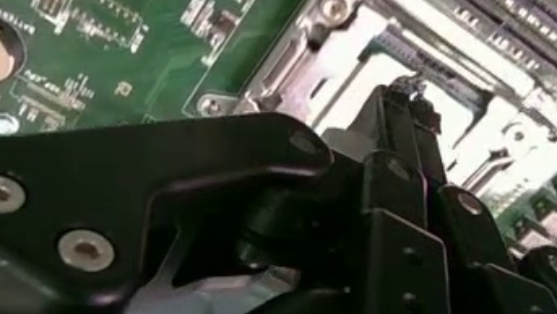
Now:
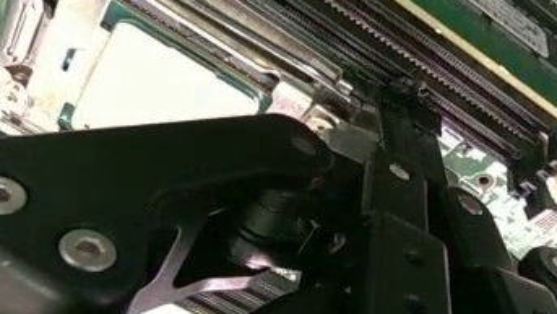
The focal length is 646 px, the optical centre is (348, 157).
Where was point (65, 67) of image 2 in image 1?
[313, 95]
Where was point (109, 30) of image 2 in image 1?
[363, 61]
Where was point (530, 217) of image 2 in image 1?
out of view
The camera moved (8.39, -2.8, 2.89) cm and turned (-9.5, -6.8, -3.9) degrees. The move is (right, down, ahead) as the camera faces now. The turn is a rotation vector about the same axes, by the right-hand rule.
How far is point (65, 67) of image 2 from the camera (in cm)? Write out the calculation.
Match in image 1: (313, 95)
Lens distortion: small
Corrected for the turn = (313, 95) rotated by (9.5, 6.8, 3.9) degrees = (398, -16)
Parallax in x = 398 - 65 = 333 px
Pixels from centre = 398 - 348 = 50 px
Depth = (focal length * move right - pixels from centre * move ahead) / parallax = (646 * 8.39 - 50 * 2.89) / 333 = (5419.94 - 144.5) / 333 = 5275.44 / 333 = 15.8 cm
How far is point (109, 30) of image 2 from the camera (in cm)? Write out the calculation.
Match in image 1: (363, 61)
Lens distortion: small
Corrected for the turn = (363, 61) rotated by (9.5, 6.8, 3.9) degrees = (453, -50)
Parallax in x = 453 - 109 = 344 px
Pixels from centre = 453 - 348 = 105 px
Depth = (focal length * move right - pixels from centre * move ahead) / parallax = (646 * 8.39 - 105 * 2.89) / 344 = (5419.94 - 303.45) / 344 = 5116.49 / 344 = 14.9 cm
